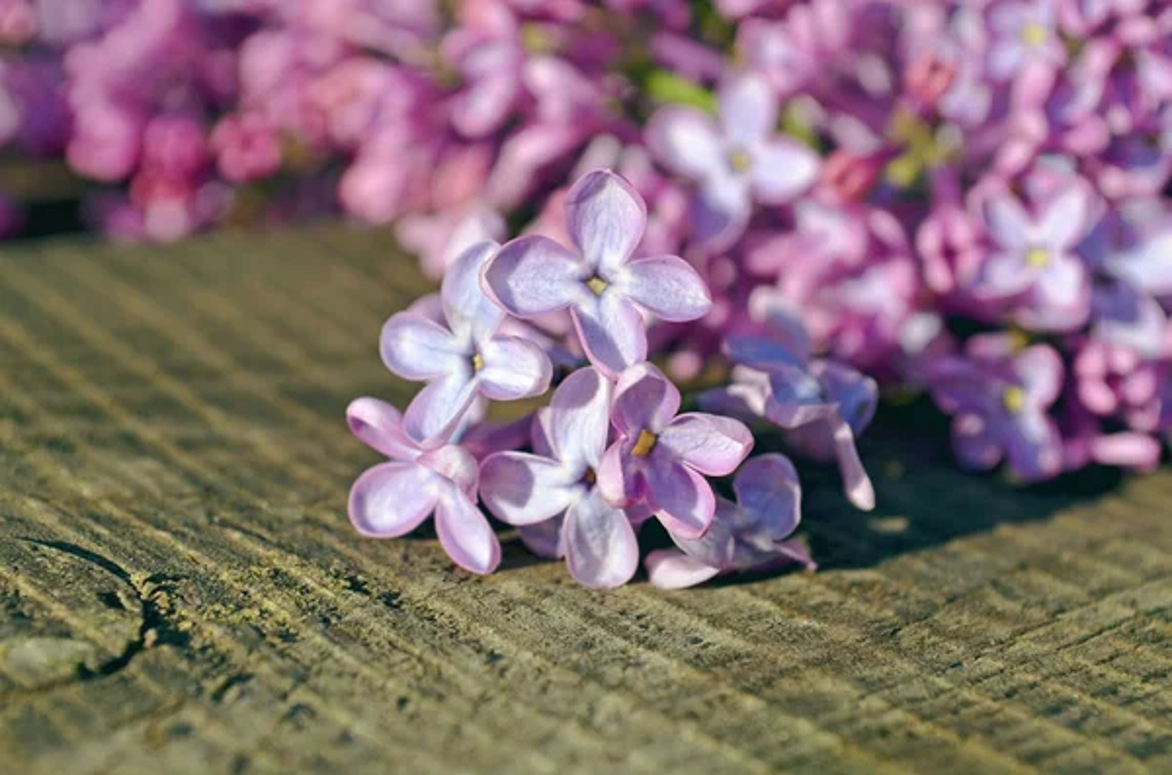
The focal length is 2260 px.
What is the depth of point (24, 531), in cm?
19.6
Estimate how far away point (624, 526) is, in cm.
19.3
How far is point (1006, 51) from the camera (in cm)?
23.2
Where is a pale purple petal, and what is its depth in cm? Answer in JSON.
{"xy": [604, 219], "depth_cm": 19.3}
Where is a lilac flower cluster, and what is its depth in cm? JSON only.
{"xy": [590, 412], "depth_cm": 19.0}
